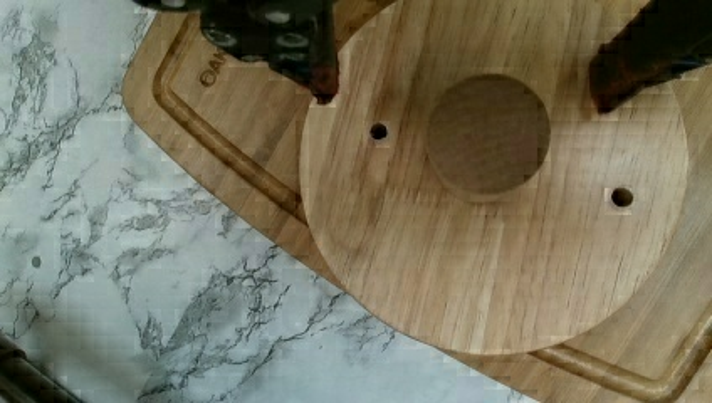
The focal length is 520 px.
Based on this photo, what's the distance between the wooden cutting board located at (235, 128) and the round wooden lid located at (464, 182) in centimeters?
About 14.2 centimetres
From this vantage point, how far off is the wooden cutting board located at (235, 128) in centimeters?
About 24.1 centimetres
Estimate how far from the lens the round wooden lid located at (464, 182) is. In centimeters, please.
About 13.0 centimetres
